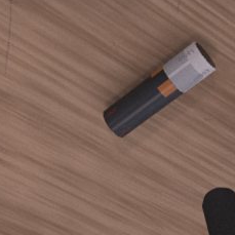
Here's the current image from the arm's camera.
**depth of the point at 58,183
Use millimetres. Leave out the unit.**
258

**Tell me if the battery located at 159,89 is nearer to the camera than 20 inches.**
Yes

